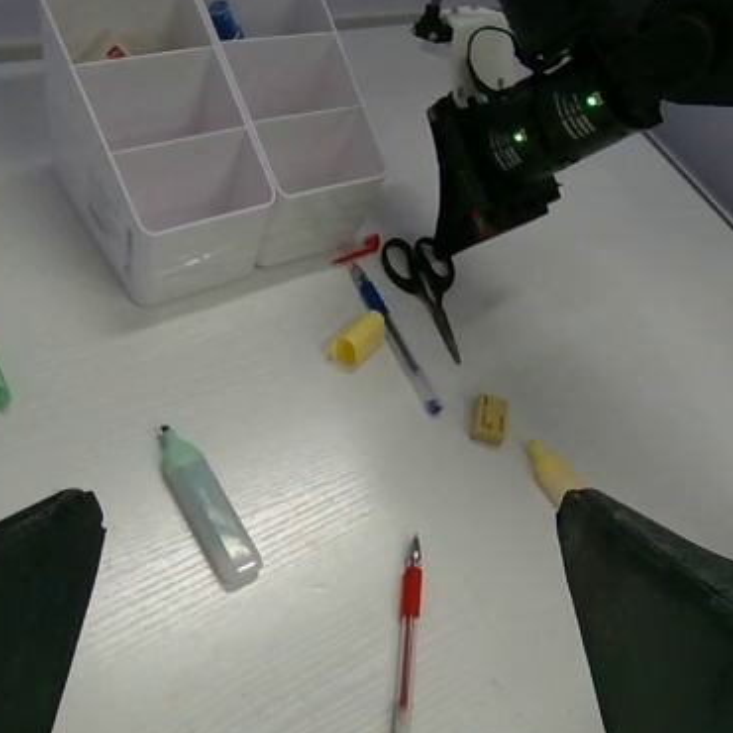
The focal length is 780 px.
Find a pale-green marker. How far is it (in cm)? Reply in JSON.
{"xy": [197, 488], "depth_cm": 44.2}
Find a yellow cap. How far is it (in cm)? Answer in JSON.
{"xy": [359, 337], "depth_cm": 52.5}
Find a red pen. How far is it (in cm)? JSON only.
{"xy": [413, 581], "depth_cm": 45.3}
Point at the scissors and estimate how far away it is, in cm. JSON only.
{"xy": [417, 270], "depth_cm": 59.6}
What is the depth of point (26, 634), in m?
0.119
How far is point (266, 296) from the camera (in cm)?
54.3
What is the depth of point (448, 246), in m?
0.590
